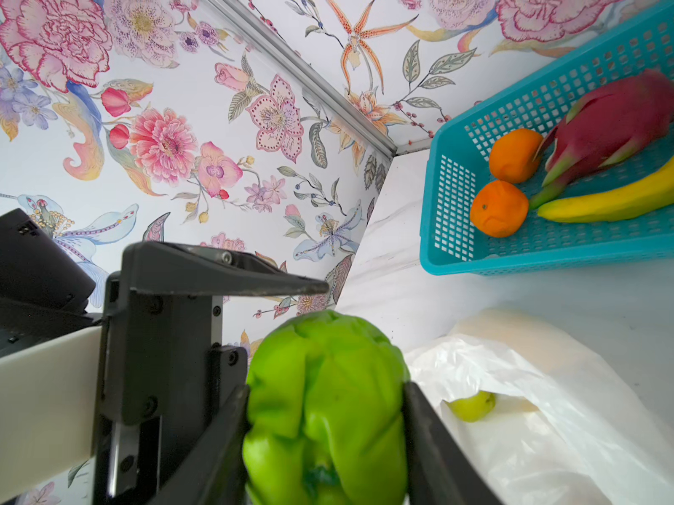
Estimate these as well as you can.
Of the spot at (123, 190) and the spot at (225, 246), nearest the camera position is the spot at (123, 190).
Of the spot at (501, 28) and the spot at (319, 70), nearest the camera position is the spot at (501, 28).
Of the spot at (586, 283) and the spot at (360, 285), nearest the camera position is the spot at (586, 283).
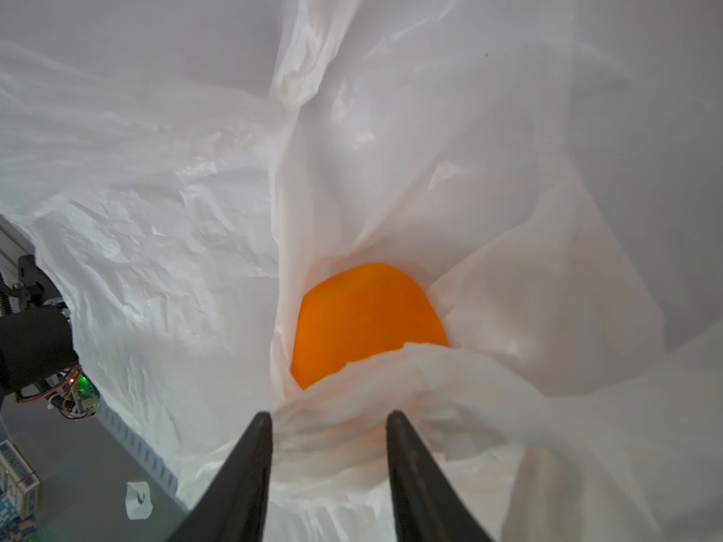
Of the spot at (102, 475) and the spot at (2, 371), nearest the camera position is the spot at (2, 371).
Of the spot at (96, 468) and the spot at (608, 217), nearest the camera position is the spot at (608, 217).
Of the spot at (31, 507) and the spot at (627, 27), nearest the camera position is the spot at (627, 27).
